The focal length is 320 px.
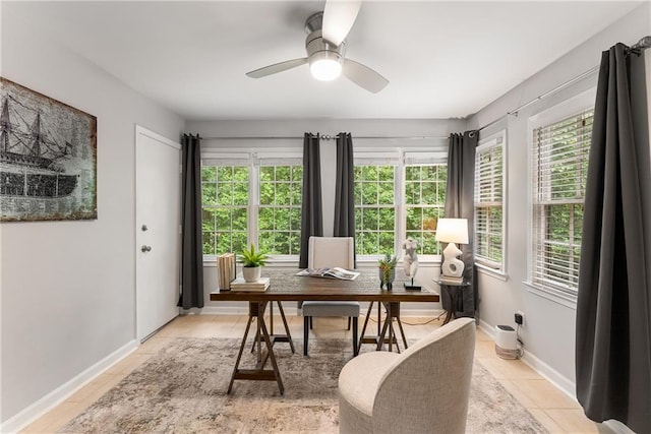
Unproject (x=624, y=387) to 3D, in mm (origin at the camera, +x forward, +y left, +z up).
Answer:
(1887, -1753, -1003)

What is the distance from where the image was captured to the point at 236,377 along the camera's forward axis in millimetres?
2342

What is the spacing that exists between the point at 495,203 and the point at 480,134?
2.97 ft

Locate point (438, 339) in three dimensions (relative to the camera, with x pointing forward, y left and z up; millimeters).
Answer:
(1306, -461, -500)

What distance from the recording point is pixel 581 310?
6.70ft

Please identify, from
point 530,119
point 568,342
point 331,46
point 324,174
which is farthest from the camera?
point 324,174

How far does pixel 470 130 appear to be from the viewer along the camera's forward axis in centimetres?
402

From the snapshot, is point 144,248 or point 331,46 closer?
point 331,46

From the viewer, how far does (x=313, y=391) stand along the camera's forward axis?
7.88 ft

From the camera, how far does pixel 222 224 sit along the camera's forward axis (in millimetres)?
4352

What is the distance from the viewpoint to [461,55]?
247 cm

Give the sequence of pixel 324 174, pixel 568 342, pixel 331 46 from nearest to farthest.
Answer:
pixel 331 46
pixel 568 342
pixel 324 174

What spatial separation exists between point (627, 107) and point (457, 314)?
2764mm

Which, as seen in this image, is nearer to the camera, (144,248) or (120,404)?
(120,404)

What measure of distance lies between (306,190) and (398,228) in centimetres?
132

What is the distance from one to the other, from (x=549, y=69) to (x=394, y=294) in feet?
7.29

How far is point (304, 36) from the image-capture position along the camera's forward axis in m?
2.21

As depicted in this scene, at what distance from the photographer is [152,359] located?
2936mm

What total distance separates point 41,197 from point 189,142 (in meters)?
2.13

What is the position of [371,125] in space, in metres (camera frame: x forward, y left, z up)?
(4.22, -0.61, 1.20)

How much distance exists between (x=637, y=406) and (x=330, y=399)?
1.79m

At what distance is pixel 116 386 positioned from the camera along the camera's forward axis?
247cm
